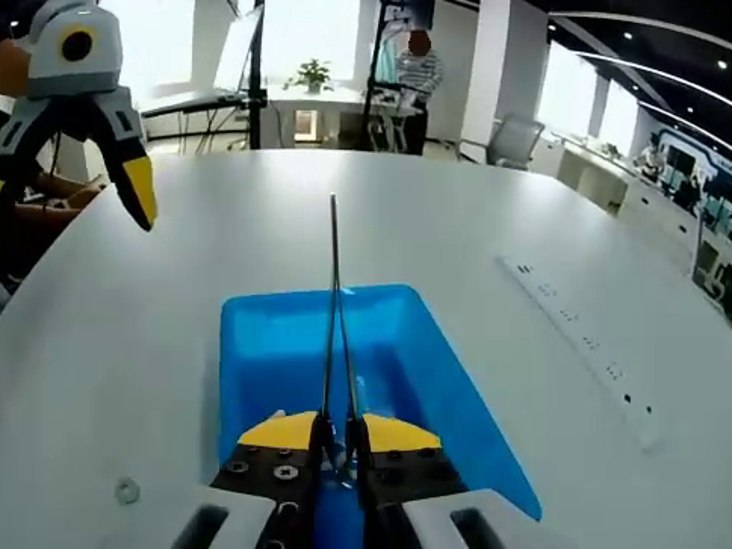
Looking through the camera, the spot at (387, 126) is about 2.118 m away.
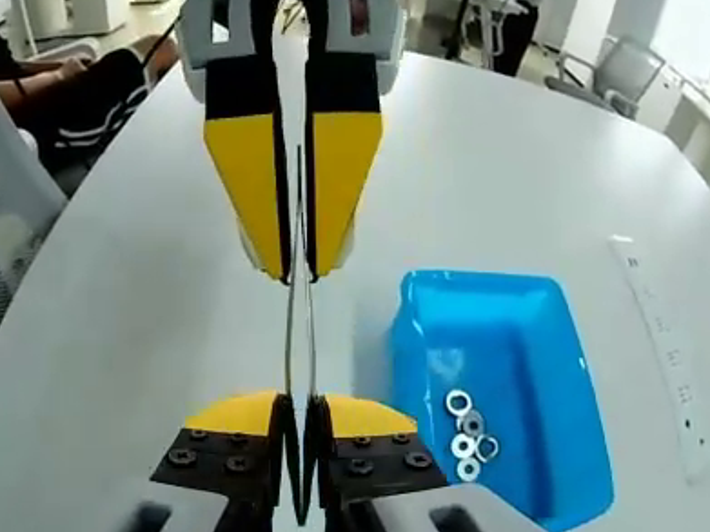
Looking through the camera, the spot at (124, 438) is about 0.177 m away.
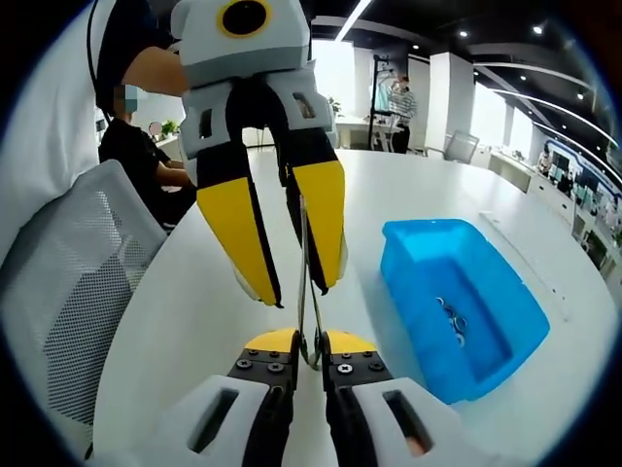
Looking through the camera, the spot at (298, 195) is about 0.079 m away.
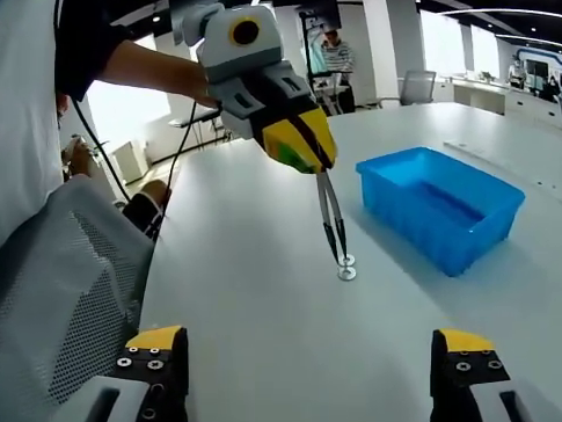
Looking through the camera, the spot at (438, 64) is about 3.514 m away.
